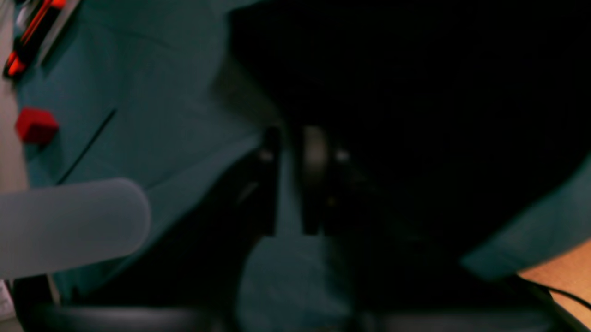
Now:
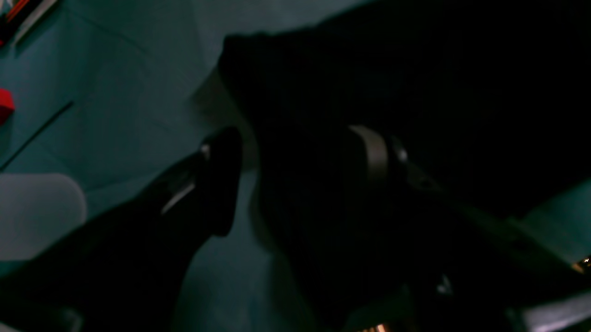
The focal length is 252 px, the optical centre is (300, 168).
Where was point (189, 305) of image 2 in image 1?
[256, 286]
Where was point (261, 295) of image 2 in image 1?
[327, 269]
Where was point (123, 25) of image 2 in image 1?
[141, 20]
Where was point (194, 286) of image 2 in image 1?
[257, 267]
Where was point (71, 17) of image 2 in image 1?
[93, 26]
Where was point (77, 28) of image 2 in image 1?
[101, 35]
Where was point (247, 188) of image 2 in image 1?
[293, 161]
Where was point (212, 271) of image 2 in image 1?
[272, 250]
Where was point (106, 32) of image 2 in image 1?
[127, 31]
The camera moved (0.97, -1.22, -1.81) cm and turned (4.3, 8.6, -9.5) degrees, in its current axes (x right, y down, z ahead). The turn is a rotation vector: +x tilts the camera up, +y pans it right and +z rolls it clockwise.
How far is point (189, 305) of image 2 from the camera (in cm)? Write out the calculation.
In image 1: (256, 286)
Lens distortion: small
Without the rotation = (256, 286) rotated by (-4.3, -8.6, 9.5) degrees = (191, 303)
Parallax in x = 191 - 189 = 2 px, too small to triangulate
Depth by eye ≈ 21.6 cm
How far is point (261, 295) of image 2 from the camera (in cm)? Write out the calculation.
In image 1: (327, 269)
Lens distortion: small
Without the rotation = (327, 269) rotated by (-4.3, -8.6, 9.5) degrees = (270, 292)
Parallax in x = 270 - 261 = 9 px, too small to triangulate
Depth by eye ≈ 21.0 cm
